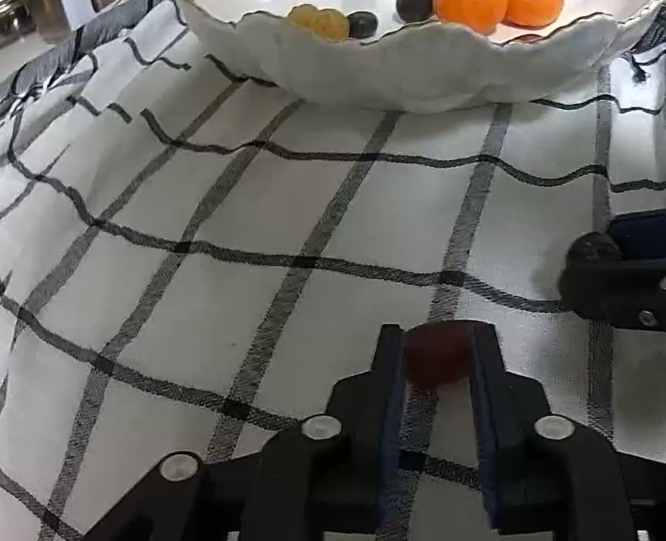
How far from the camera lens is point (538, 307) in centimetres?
14.6

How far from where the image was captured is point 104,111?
0.859 ft

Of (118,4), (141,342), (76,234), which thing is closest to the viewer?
(141,342)

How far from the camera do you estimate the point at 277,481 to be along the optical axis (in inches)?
2.74

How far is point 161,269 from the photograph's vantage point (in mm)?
181

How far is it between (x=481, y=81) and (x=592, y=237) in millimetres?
73

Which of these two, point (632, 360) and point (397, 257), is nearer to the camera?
point (632, 360)

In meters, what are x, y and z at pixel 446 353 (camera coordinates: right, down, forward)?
(0.032, 0.024, 0.132)

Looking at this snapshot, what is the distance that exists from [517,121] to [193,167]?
6.20 inches

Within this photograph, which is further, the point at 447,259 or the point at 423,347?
the point at 447,259

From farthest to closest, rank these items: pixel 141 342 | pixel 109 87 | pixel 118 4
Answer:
pixel 118 4 > pixel 109 87 > pixel 141 342

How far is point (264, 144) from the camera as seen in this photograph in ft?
0.709

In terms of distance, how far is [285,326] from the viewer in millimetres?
159

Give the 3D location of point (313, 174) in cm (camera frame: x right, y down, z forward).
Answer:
(-0.9, -4.1, 20.1)

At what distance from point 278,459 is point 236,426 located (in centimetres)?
7.1

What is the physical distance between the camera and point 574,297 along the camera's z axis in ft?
0.427

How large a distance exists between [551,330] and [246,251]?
0.114 meters

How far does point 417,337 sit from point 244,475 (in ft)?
0.239

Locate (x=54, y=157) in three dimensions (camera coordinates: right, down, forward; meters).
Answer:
(-0.174, -0.060, 0.246)

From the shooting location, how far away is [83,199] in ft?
0.667

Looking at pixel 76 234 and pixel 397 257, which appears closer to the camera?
pixel 397 257

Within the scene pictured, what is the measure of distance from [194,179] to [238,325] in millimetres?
83

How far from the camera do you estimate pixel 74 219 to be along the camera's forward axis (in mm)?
200
